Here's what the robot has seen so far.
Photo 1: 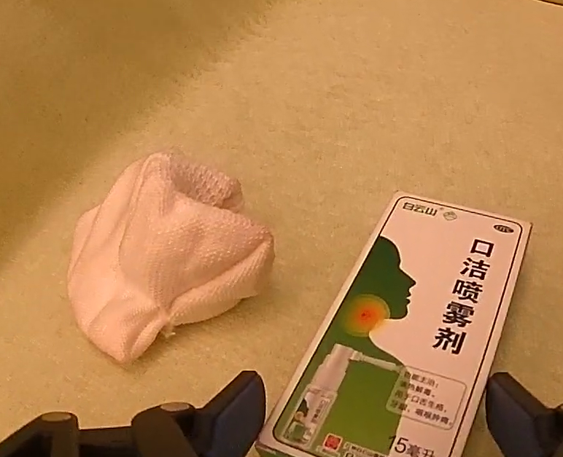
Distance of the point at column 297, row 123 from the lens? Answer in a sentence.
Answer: The point at column 297, row 123 has a depth from the camera of 30.6 centimeters.
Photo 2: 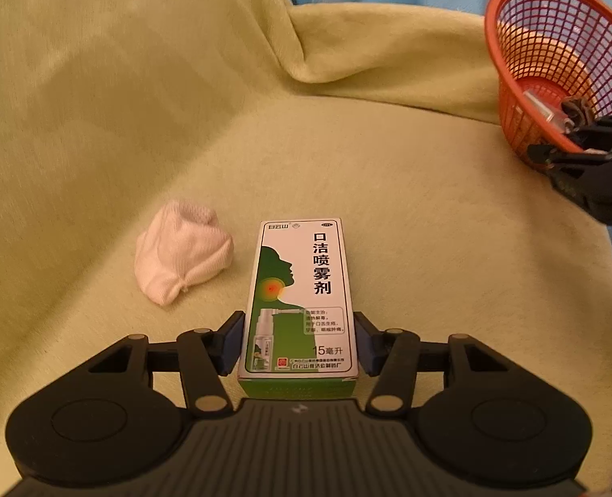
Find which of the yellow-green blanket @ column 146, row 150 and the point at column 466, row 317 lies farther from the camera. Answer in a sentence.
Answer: Of the yellow-green blanket @ column 146, row 150 and the point at column 466, row 317, the one farther from the camera is the yellow-green blanket @ column 146, row 150.
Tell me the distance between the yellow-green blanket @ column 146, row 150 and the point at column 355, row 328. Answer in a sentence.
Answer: The estimated distance from the point at column 355, row 328 to the yellow-green blanket @ column 146, row 150 is 25.8 centimeters.
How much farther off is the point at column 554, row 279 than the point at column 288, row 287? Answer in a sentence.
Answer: The distance from the camera to the point at column 554, row 279 minus the distance to the point at column 288, row 287 comes out to 4.7 centimeters.
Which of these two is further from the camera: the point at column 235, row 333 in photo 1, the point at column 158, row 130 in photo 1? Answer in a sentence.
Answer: Given the point at column 235, row 333 in photo 1 and the point at column 158, row 130 in photo 1, the farther one from the lens is the point at column 158, row 130 in photo 1.
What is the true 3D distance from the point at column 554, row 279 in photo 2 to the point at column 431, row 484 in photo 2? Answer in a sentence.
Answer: distance from the point at column 554, row 279 in photo 2 to the point at column 431, row 484 in photo 2 is roughly 24.7 centimeters
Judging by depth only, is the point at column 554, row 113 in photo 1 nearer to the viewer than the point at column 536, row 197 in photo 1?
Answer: no
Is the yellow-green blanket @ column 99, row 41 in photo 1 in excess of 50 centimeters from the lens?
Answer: no
